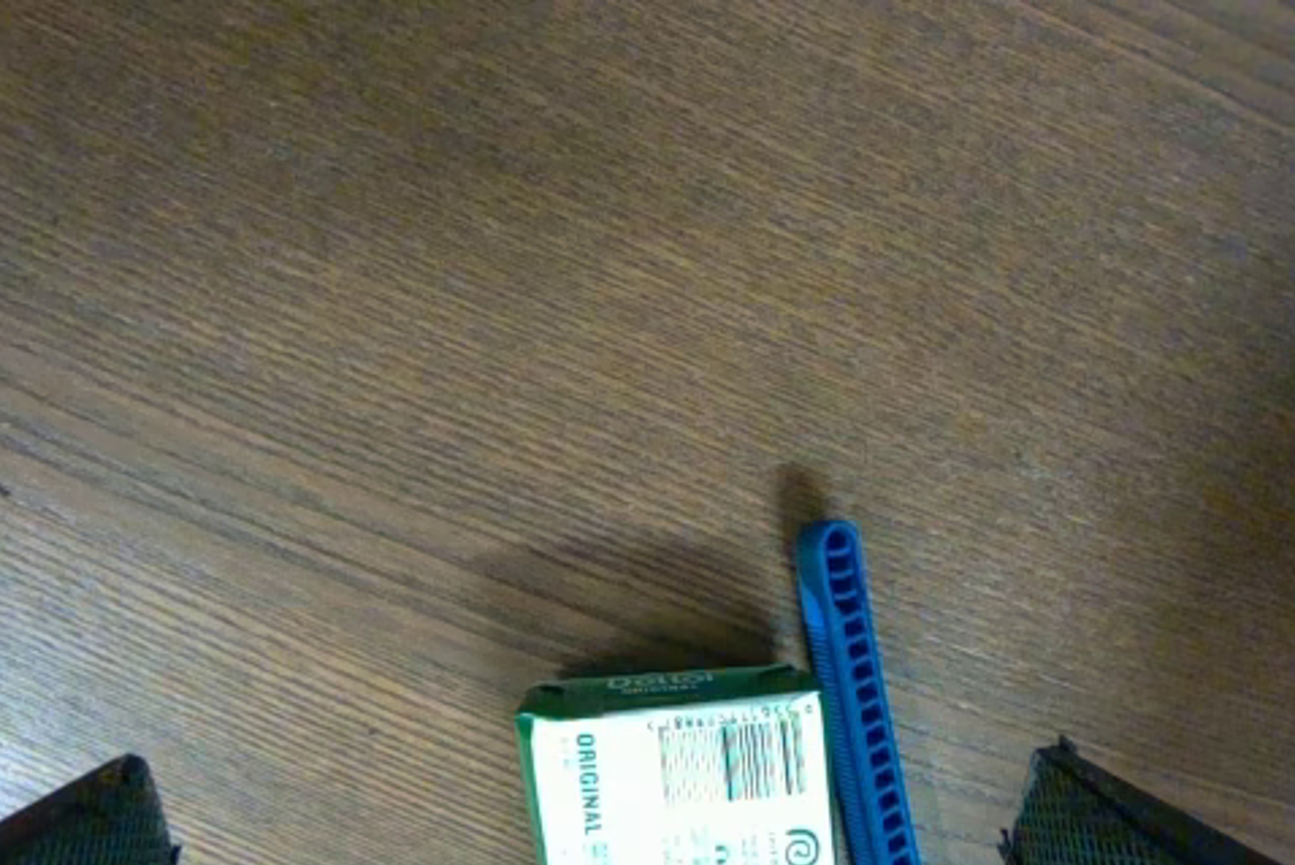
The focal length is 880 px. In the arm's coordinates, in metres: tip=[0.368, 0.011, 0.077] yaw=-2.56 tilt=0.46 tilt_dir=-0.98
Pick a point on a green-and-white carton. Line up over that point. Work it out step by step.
Green-and-white carton: pixel (678, 787)
Where the gripper would land: (594, 662)
Error right in the picture ≈ 0.015 m
Error up in the picture ≈ -0.018 m
Picture right, in the arm's axes = (cos(yaw), sin(yaw)) = (cos(-2.56), sin(-2.56)) = (-0.836, -0.549)
Picture up, in the arm's axes = (-sin(yaw), cos(yaw)) = (0.549, -0.836)
Move = error right × picture right + error up × picture up = 0.015 × (-0.836, -0.549) + (-0.018) × (0.549, -0.836) = (-0.022, 0.007) m
Target = tip + move = (0.368, 0.011) + (-0.022, 0.007) = (0.346, 0.018) m
Distance to move = √((-0.022)² + 0.007²) = 0.023 m
Already lined up (within 0.02 m)? 0.023 ≥ 0.02, so no
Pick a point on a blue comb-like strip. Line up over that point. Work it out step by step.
Blue comb-like strip: pixel (827, 546)
Where the gripper would land: (594, 662)
Error right in the picture ≈ 0.046 m
Error up in the picture ≈ 0.022 m
Picture right, in the arm's axes = (cos(yaw), sin(yaw)) = (cos(-2.56), sin(-2.56)) = (-0.836, -0.549)
Picture up, in the arm's axes = (-sin(yaw), cos(yaw)) = (0.549, -0.836)
Move = error right × picture right + error up × picture up = 0.046 × (-0.836, -0.549) + 0.022 × (0.549, -0.836) = (-0.026, -0.044) m
Target = tip + move = (0.368, 0.011) + (-0.026, -0.044) = (0.342, -0.033) m
Distance to move = √((-0.026)² + (-0.044)²) = 0.051 m
Already lined up (within 0.02 m)? 0.051 ≥ 0.02, so no
